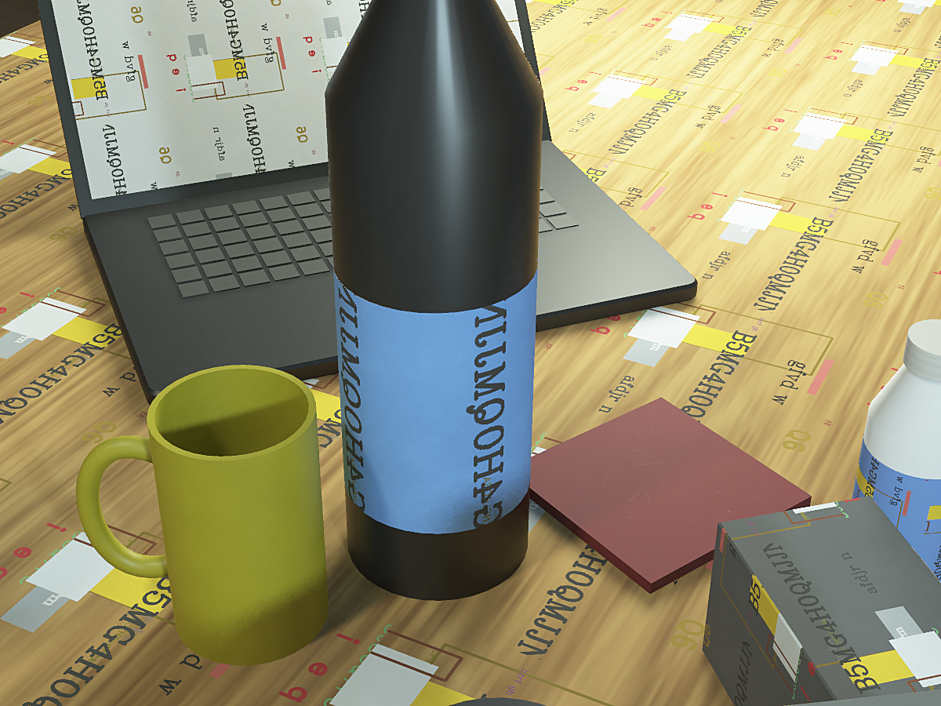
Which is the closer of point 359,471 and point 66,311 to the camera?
point 359,471

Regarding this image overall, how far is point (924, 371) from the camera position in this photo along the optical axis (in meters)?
0.61

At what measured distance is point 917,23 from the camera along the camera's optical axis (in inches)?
52.31

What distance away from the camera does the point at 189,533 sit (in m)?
0.61

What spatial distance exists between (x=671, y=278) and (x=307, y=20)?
32.4cm

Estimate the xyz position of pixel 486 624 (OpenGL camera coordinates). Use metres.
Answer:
(0.007, -0.123, -0.665)

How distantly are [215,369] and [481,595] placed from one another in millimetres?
163

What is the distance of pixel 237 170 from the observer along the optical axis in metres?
1.01

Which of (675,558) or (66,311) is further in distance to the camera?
(66,311)

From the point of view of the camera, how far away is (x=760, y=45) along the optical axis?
1.28 meters

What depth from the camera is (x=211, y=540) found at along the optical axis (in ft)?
1.98

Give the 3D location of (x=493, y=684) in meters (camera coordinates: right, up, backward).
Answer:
(0.010, -0.143, -0.633)

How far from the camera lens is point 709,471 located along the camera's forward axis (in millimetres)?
751

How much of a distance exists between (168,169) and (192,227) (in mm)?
58

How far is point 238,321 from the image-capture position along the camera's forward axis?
0.86 meters

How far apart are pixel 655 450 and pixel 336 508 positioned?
16.9cm
